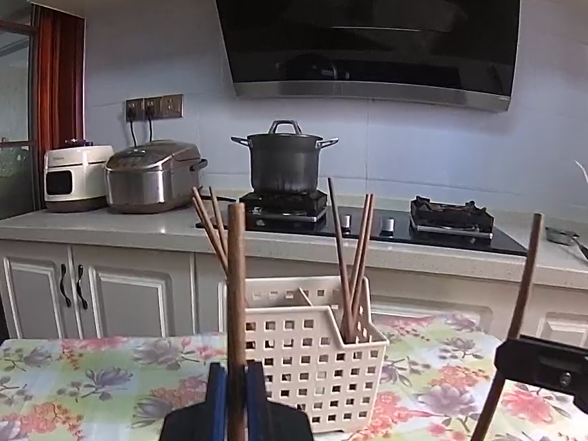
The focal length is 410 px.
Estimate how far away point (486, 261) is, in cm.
70.9
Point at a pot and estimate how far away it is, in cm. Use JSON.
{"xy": [284, 160], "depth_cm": 102.8}
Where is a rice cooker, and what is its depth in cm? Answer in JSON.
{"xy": [73, 172], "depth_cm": 125.8}
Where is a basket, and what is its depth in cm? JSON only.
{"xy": [313, 373], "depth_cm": 36.8}
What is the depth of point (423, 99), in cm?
108.9
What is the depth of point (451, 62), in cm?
96.6
